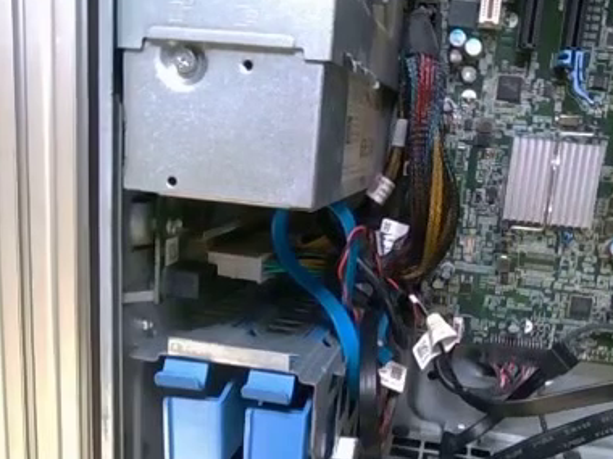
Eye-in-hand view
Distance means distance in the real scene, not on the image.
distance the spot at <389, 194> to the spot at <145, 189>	5.9 inches
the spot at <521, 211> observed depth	12.1 inches
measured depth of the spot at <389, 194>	12.8 inches
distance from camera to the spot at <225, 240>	10.9 inches
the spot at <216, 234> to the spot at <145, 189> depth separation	2.1 inches
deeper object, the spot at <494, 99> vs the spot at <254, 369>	the spot at <494, 99>
